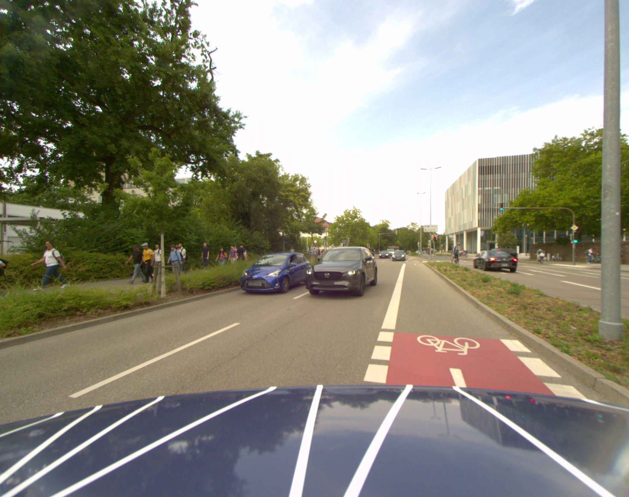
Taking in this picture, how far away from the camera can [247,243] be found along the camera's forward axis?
24.0m

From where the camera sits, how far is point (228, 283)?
10.6 metres

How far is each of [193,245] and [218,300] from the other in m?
10.2

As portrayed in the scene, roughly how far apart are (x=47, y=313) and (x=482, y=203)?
90.2m

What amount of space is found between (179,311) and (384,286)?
8139 mm

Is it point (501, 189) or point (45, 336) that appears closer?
point (45, 336)

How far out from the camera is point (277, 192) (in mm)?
28409

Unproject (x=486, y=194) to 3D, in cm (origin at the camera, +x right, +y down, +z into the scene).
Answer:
(4989, -1568, 7575)

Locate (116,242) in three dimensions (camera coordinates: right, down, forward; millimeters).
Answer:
(-9626, -262, 13120)

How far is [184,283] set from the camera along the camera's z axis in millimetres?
9357

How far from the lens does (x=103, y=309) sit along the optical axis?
263 inches

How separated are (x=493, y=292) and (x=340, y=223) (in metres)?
57.5

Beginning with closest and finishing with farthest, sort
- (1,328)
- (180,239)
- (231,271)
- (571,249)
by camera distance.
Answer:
(1,328), (231,271), (180,239), (571,249)

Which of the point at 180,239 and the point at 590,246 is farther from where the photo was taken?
the point at 590,246

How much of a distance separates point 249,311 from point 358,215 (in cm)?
6022

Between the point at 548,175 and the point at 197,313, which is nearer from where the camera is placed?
the point at 197,313

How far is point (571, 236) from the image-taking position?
3195 cm

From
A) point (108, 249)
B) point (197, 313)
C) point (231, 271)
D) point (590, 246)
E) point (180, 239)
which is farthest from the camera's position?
point (590, 246)

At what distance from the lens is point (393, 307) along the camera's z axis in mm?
7375

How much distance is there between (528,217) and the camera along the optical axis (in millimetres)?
30959

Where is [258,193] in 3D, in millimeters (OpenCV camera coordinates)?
(-5715, -5559, 27098)

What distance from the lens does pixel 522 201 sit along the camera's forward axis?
31375mm

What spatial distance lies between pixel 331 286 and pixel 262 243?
1858 centimetres
